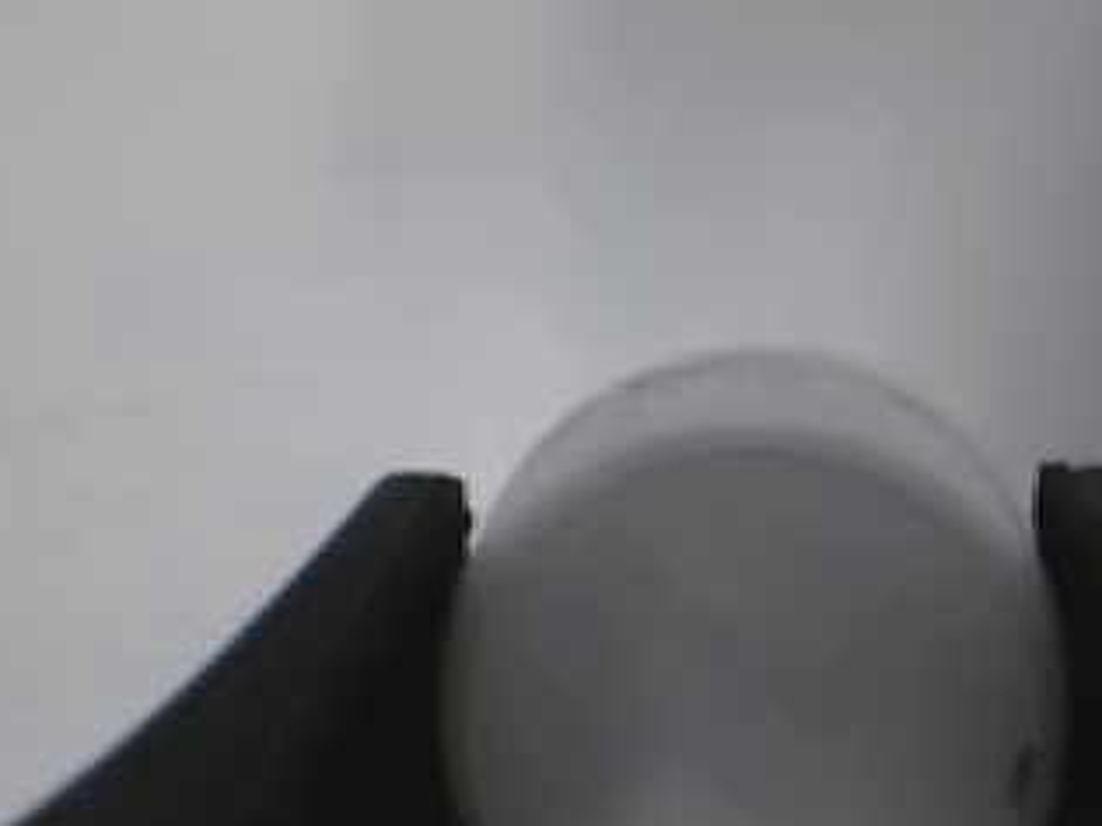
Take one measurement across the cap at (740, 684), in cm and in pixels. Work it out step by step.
Actual span ~ 3.8 cm
Opposite edges: (446, 684), (1061, 684)
Span in pixels = 1061 - 446 = 615 px
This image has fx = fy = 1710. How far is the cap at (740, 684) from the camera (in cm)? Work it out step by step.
Depth = focal length * actual span / span in pixels = 1710 * 3.8 / 615 = 10.6 cm
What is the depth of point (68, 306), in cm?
22.2
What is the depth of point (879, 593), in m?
0.10
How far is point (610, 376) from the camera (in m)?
0.22
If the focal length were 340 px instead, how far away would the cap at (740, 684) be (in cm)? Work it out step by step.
Depth = focal length * actual span / span in pixels = 340 * 3.8 / 615 = 2.1 cm
